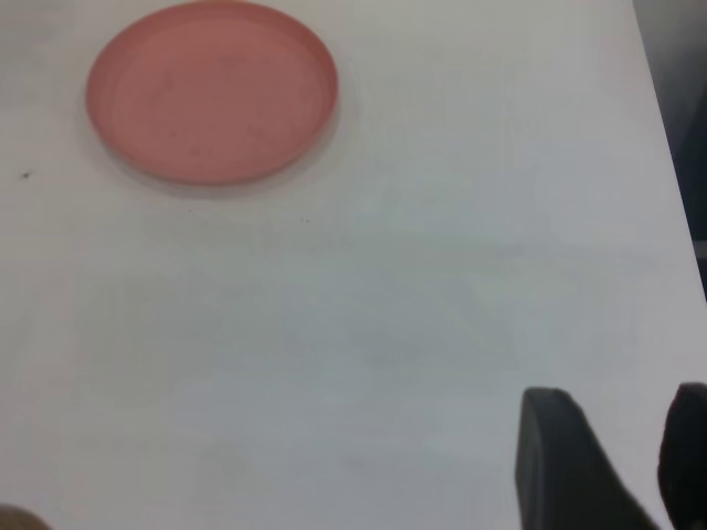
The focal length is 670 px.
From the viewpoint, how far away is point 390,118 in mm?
572

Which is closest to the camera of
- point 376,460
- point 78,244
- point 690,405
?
point 690,405

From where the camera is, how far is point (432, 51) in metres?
0.616

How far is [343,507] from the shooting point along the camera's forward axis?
41.0 centimetres

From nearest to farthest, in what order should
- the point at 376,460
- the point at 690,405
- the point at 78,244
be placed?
the point at 690,405 → the point at 376,460 → the point at 78,244

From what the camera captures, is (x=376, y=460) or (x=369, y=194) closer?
(x=376, y=460)

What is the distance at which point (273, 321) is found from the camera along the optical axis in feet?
1.543

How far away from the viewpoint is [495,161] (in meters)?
0.552

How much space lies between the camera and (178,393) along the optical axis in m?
0.441

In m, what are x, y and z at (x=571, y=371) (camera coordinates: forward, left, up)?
(0.459, -0.152, -0.069)

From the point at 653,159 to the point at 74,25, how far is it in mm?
517

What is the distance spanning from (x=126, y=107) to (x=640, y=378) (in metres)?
0.444

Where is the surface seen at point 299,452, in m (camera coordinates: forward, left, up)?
(0.425, 0.030, -0.115)

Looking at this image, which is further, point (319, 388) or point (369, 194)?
point (369, 194)

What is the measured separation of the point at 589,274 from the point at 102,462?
359mm

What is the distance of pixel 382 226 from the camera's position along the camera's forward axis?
0.515 meters

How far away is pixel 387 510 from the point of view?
40.9cm

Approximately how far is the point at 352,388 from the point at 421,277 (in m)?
0.100

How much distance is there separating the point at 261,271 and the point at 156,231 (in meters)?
0.086

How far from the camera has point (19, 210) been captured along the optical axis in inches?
20.07

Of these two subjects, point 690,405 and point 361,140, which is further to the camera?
point 361,140

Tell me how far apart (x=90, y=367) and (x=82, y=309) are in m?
0.045

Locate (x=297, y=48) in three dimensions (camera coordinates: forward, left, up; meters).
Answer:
(0.601, 0.044, 0.199)
